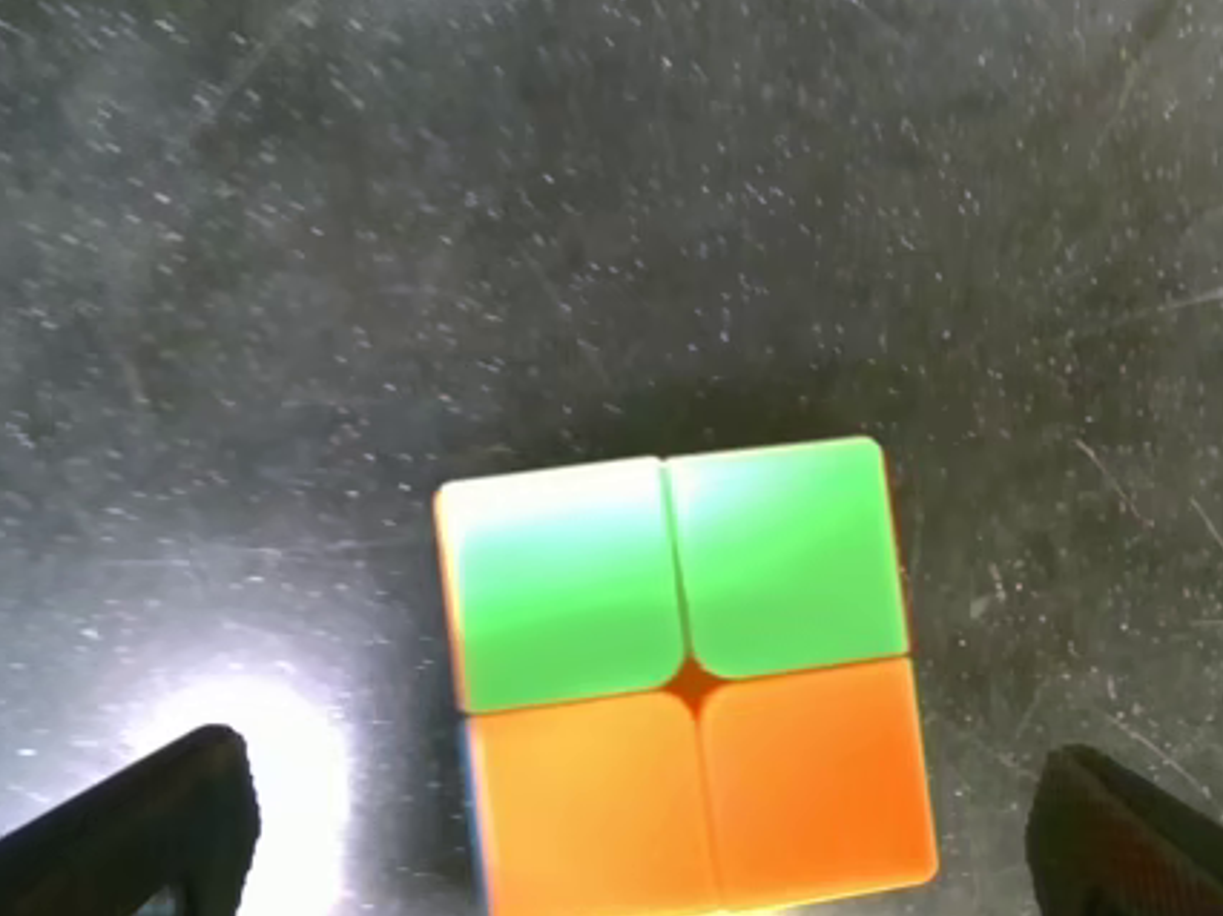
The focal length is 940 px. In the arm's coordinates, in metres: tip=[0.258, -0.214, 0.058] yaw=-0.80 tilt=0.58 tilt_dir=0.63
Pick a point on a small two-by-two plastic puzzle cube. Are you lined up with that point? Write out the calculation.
Small two-by-two plastic puzzle cube: at (684, 693)
Going straight down, the gripper lands at: (645, 750)
Error right in the image ≈ 0.004 m
Error up in the image ≈ 0.006 m
Image right, in the arm's axes = (cos(yaw), sin(yaw)) = (cos(-0.80), sin(-0.80)) = (0.697, -0.717)
Image up, in the arm's axes = (-sin(yaw), cos(yaw)) = (0.717, 0.697)
Move = error right × image right + error up × image up = 0.004 × (0.697, -0.717) + 0.006 × (0.717, 0.697) = (0.007, 0.001) m
New position = tip + move = (0.258, -0.214) + (0.007, 0.001) = (0.265, -0.213) m
Length of the move = √(0.007² + 0.001²) = 0.007 m
Lined up (within 0.02 m)? 0.007 < 0.02, so yes
